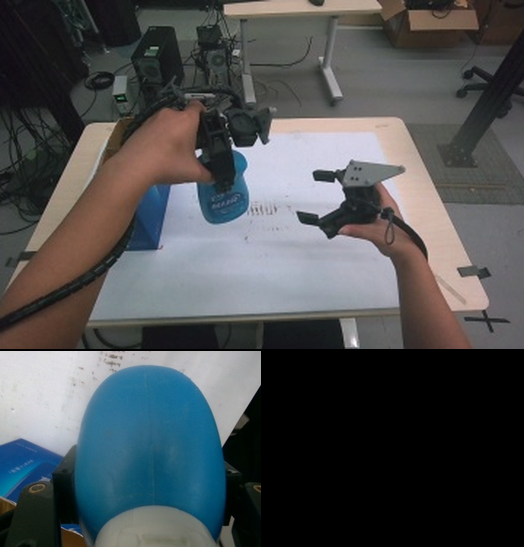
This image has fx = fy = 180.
How far does point (181, 414) lie from the point of view of this shot (m)? Roughly is fine.
~0.07 metres
Estimate how far from the lens the bottle near (149, 452) is. Use m. Roughly is fine.
~0.06 metres
Is the gap between the camera and point (188, 508) smaller than 0.03 metres?
no
Depth of point (17, 444) from the viewer (m)? Roughly is fine.
~0.35 metres
So how far away from us is point (186, 496) in this picture (m)? Roughly is fine.
~0.06 metres
Please tell me whether point (137, 459) or point (54, 386) is farther from the camera.
point (54, 386)
please estimate depth for point (161, 388)
Use m. Roughly is fine.
~0.07 metres
